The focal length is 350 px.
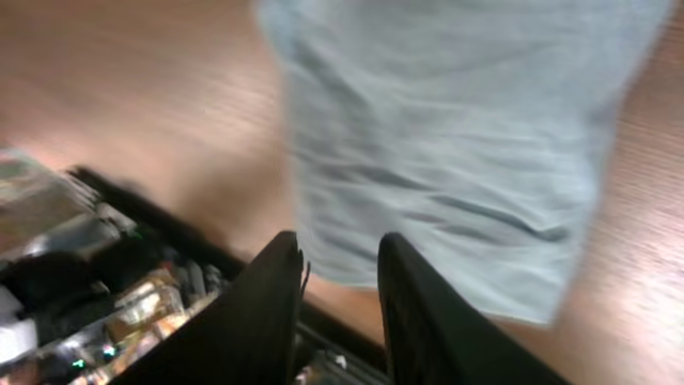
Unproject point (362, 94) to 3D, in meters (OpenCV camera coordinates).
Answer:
(0.015, -0.060, 0.215)

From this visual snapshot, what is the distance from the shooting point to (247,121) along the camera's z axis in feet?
0.911

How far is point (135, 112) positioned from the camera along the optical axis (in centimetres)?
36.0

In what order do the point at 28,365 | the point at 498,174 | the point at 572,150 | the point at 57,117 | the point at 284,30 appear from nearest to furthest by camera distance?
1. the point at 572,150
2. the point at 498,174
3. the point at 284,30
4. the point at 28,365
5. the point at 57,117

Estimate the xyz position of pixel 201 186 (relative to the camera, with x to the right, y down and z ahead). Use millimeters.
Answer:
(-141, -5, 356)

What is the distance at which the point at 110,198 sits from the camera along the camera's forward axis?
1.567ft

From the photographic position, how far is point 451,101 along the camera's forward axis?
18.9 cm

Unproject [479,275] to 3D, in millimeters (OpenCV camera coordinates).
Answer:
(93, 56, 230)

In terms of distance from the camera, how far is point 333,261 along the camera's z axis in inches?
11.84

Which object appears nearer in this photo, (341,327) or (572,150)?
(572,150)

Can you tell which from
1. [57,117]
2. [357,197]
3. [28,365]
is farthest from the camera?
[57,117]

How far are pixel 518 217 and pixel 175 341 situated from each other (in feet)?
0.627

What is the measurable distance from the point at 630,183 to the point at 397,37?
135 mm

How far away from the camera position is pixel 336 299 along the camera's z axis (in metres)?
0.324

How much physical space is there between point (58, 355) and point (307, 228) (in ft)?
0.970

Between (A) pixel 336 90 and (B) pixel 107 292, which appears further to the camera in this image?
(B) pixel 107 292

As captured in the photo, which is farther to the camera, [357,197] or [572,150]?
[357,197]

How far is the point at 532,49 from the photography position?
159 millimetres

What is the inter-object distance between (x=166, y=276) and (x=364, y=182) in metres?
0.329

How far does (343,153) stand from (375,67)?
64 mm

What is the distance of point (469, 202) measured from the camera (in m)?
0.210

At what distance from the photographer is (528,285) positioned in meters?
0.214

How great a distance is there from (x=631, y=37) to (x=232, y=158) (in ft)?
0.903
